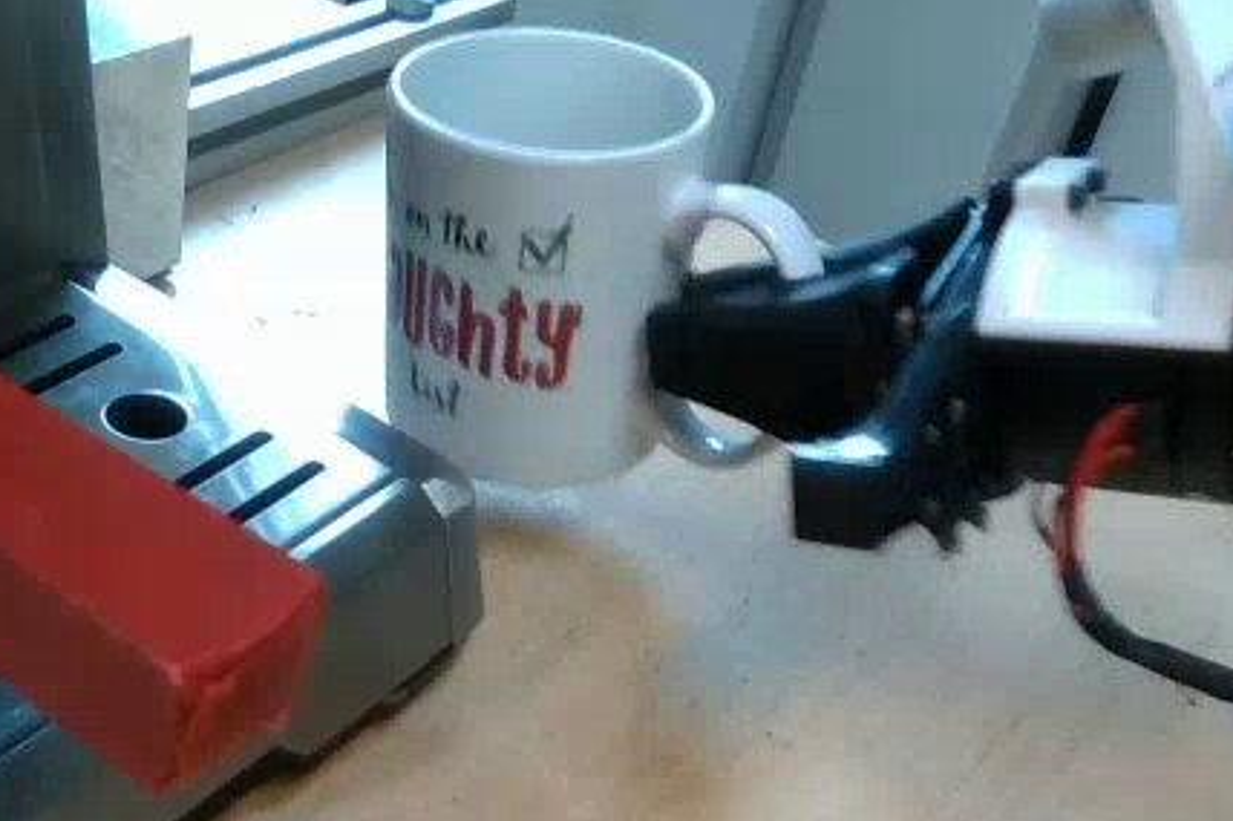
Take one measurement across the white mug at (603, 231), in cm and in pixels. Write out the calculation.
Real size ≈ 11.6 cm
Edges: (601, 477), (606, 37)
Size in the image = √((606 − 601)² + (477 − 37)²) = 440 px
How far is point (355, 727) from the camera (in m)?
0.425
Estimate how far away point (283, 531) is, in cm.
38.4
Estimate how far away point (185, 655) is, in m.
0.149
